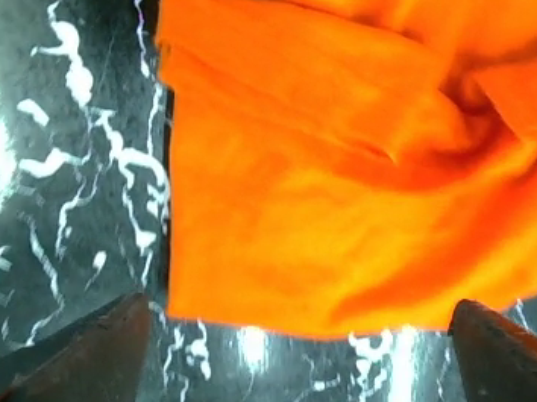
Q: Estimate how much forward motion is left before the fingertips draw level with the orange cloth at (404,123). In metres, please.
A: 0.087 metres
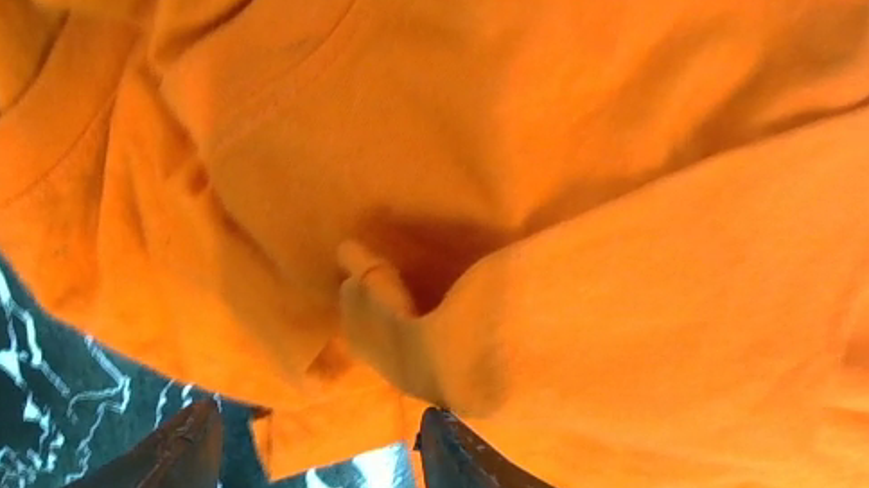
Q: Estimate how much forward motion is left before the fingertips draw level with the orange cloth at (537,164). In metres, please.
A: 0.042 metres
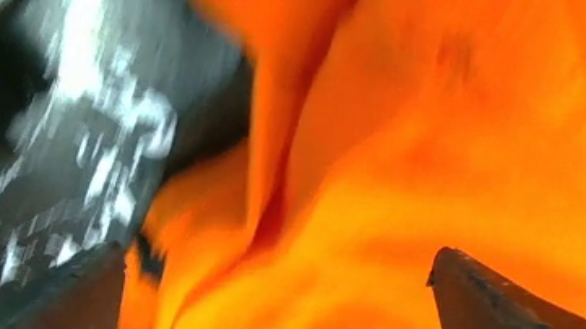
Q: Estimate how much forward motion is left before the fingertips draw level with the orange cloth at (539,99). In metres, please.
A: 0.032 metres
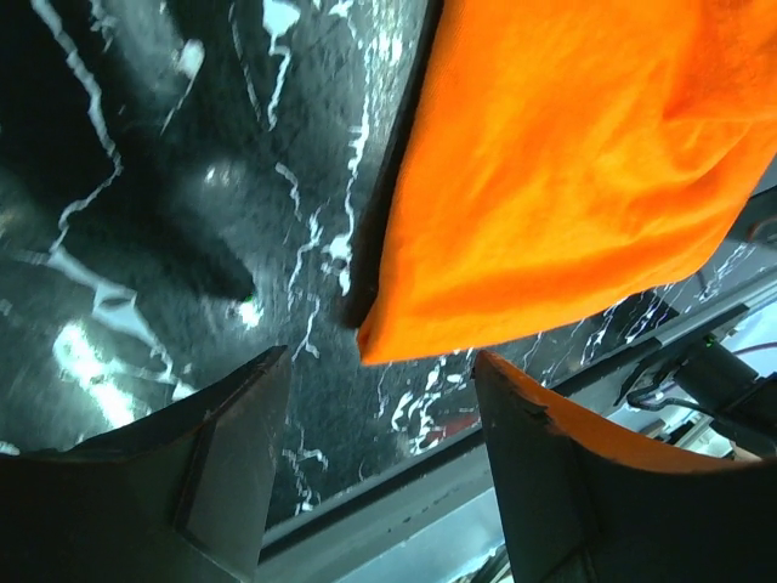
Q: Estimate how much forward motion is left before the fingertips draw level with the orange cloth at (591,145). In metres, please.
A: 0.065 metres
